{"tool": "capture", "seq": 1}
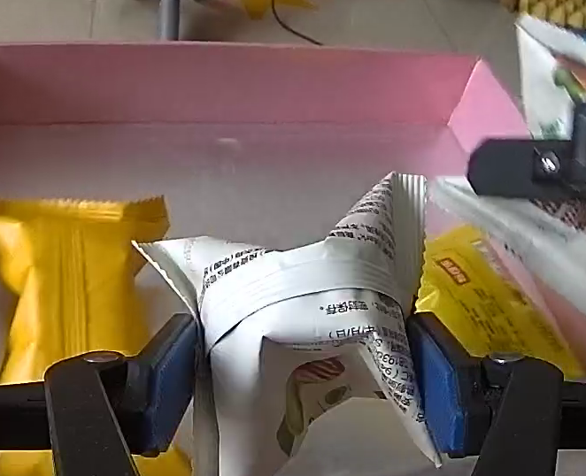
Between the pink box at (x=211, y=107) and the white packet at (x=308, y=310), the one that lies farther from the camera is the pink box.
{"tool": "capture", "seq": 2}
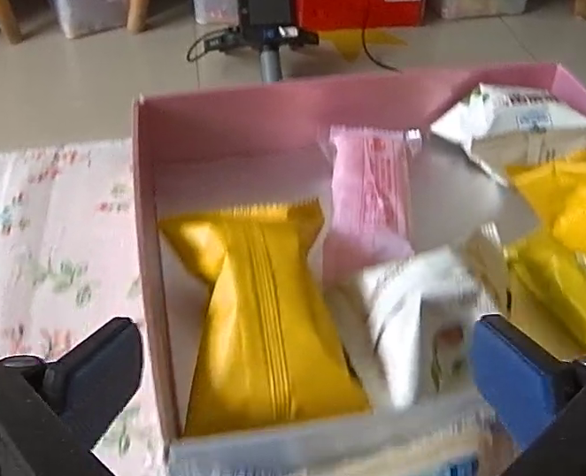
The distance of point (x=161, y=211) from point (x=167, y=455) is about 0.158 meters.
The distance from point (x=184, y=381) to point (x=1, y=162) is 0.192 meters.
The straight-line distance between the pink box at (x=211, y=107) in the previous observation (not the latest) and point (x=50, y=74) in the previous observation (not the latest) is 0.076 meters.
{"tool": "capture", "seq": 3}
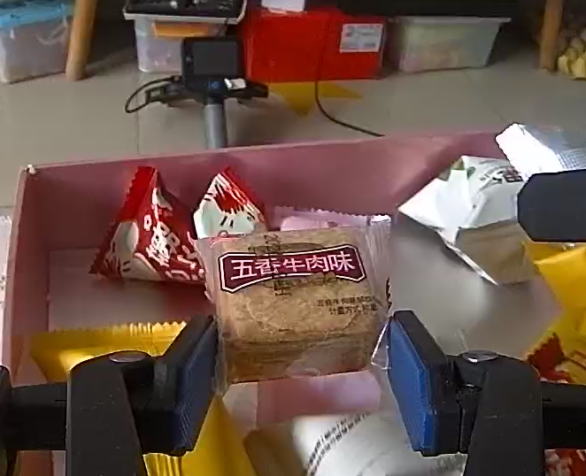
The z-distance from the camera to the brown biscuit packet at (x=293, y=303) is 0.145 meters.
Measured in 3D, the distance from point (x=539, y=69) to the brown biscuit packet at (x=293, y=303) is 1.223 meters.
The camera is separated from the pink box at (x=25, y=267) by 0.220 meters.
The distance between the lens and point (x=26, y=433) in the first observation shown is 0.092 meters.
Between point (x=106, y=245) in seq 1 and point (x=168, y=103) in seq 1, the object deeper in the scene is point (x=168, y=103) in seq 1.
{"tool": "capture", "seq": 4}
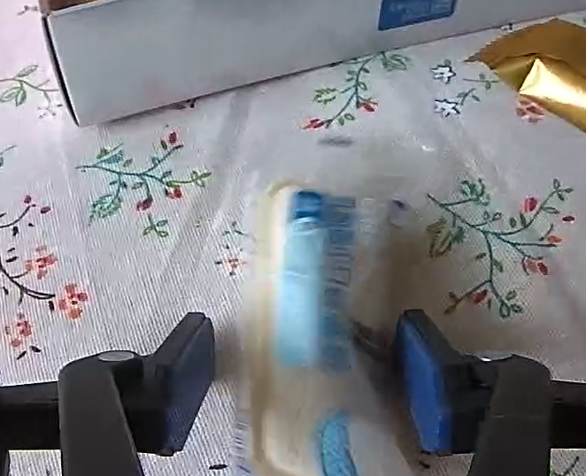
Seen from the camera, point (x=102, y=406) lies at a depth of 0.088 meters.
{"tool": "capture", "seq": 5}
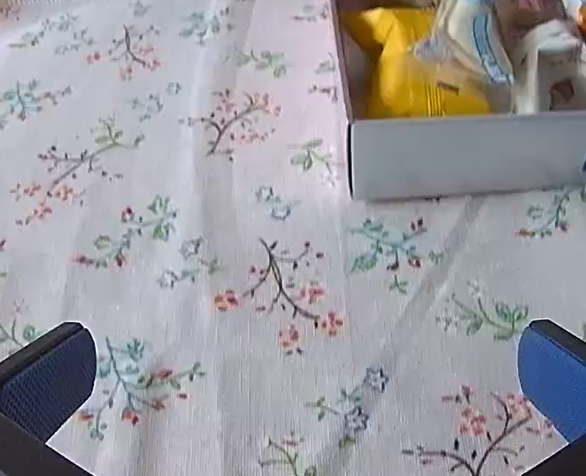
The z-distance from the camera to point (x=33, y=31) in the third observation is 0.960 meters.
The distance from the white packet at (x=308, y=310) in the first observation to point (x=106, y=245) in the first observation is 0.095 meters.
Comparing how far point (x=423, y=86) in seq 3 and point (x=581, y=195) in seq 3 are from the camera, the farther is point (x=423, y=86) in seq 3.
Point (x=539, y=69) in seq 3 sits 1.214 meters from the camera.
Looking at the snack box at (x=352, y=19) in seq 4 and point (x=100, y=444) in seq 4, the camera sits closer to point (x=100, y=444) in seq 4.
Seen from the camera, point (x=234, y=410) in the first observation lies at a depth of 0.126 meters.
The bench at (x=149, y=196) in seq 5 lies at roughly 0.321 meters from the camera.
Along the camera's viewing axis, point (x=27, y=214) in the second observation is 0.330 meters out.
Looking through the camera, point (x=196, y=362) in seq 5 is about 0.259 meters away.
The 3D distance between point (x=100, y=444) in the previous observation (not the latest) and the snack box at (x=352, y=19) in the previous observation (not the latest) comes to 0.175 meters.
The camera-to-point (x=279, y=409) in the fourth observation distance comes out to 0.139 meters.
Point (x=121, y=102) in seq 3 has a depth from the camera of 0.985 meters.
